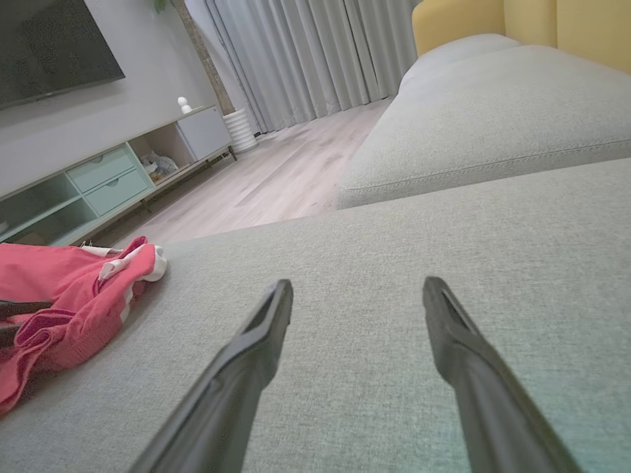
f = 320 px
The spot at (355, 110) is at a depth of 3.35 meters.
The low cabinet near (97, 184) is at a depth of 2.03 meters.
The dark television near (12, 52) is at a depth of 1.96 meters.
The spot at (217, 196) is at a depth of 2.22 meters.
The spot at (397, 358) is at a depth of 0.15 meters.
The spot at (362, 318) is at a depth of 0.19 meters.
